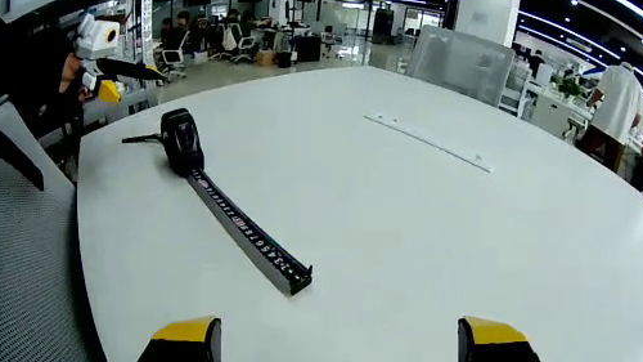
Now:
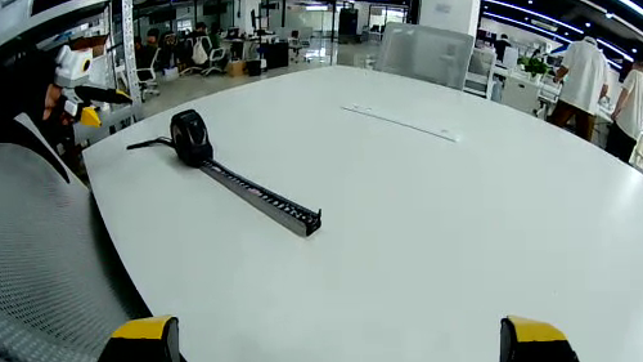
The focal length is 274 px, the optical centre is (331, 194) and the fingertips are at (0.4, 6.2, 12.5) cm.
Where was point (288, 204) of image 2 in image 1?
[275, 247]
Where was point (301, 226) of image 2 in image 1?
[286, 283]
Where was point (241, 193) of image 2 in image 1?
[223, 221]
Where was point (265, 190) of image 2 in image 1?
[251, 222]
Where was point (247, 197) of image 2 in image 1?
[229, 228]
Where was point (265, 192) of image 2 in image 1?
[251, 225]
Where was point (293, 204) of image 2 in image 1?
[281, 249]
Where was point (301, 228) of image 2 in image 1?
[285, 285]
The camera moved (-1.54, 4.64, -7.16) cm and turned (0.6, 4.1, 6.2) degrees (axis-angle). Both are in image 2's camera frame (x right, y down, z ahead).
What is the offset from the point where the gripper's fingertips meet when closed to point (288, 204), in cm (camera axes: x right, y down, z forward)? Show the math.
Match in image 1: (275, 247)
Lens distortion: small
With the camera's turn undone = (275, 247) rotated by (-0.6, -4.1, -6.2) degrees = (261, 258)
Disparity in y = 258 - 204 = 54 px
Pixels from centre = 258 - 194 = 64 px
Depth = (focal length * move down - pixels from centre * move ahead) / disparity = (274 * 4.64 - 64 * (-7.16)) / 54 = (1271.36 - (-458.24)) / 54 = 1729.6 / 54 = 32.0 cm
Right of the camera = (x - centre x) * depth / focal length = (288 - 331) * 32.0 / 274 = -5.0 cm
Down from the camera = (y - centre y) * depth / focal length = (204 - 194) * 32.0 / 274 = 1.2 cm
Offset = (right, down, depth) - fingertips = (-5.0, 1.2, 32.0) - (0.4, 6.2, 12.5) = (-5.4, -5.0, 19.5) cm
Would closing now pinch that exact spot? no
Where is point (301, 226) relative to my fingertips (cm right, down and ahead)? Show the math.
Match in image 1: (286, 283)
Lens distortion: small
With the camera's turn undone = (286, 283) rotated by (-0.6, -4.1, -6.2) degrees = (276, 293)
Disparity in y = 293 - 226 = 67 px
Pixels from centre = 293 - 194 = 99 px
Depth = (focal length * move down - pixels from centre * move ahead) / disparity = (274 * 4.64 - 99 * (-7.16)) / 67 = (1271.36 - (-708.84)) / 67 = 1980.2 / 67 = 29.6 cm
Right of the camera = (x - centre x) * depth / focal length = (301 - 331) * 29.6 / 274 = -3.2 cm
Down from the camera = (y - centre y) * depth / focal length = (226 - 194) * 29.6 / 274 = 3.5 cm
Offset = (right, down, depth) - fingertips = (-3.2, 3.5, 29.6) - (0.4, 6.2, 12.5) = (-3.6, -2.7, 17.1) cm
Would closing now pinch that exact spot? no
